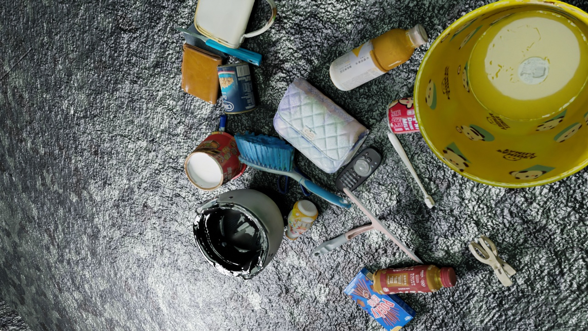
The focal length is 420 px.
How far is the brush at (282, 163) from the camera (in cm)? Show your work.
Edges: (239, 154), (351, 205)
Actual size parallel to the image plane ≈ 28.8 cm
Apparent size = sqrt((351 - 239)^2 + (205 - 154)^2) = 123 px
Depth = focal length * actual size / apparent size = 420 * 28.8 / 123 = 98.3 cm
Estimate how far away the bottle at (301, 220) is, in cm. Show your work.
Edges: (310, 201), (290, 239)
Actual size parallel to the image plane ≈ 10.6 cm
Apparent size = sqrt((310 - 290)^2 + (239 - 201)^2) = 43 px
Depth = focal length * actual size / apparent size = 420 * 10.6 / 43 = 103.5 cm
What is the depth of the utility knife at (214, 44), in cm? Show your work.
Edges: (176, 29), (261, 58)
Actual size parallel to the image plane ≈ 20.9 cm
Apparent size = sqrt((261 - 176)^2 + (58 - 29)^2) = 90 px
Depth = focal length * actual size / apparent size = 420 * 20.9 / 90 = 97.5 cm
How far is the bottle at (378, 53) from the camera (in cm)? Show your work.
Edges: (332, 80), (425, 30)
Actual size parallel to the image plane ≈ 19.9 cm
Apparent size = sqrt((425 - 332)^2 + (80 - 30)^2) = 106 px
Depth = focal length * actual size / apparent size = 420 * 19.9 / 106 = 78.8 cm
